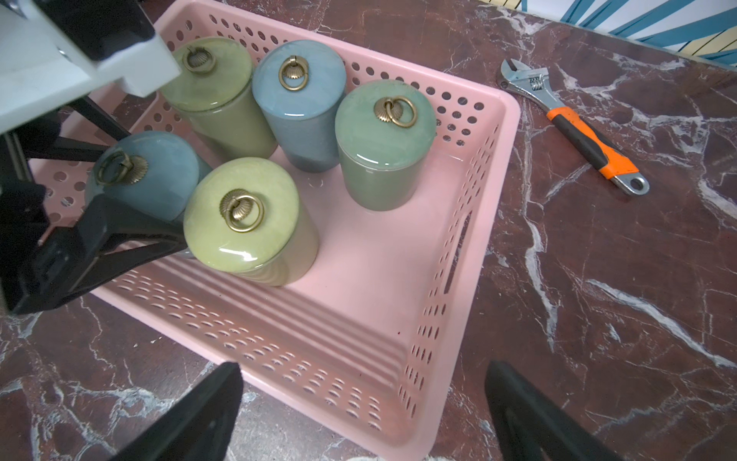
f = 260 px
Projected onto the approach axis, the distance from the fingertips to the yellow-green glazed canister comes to 3 inches.
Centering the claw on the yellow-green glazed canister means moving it 3 inches left and 1 inch up.
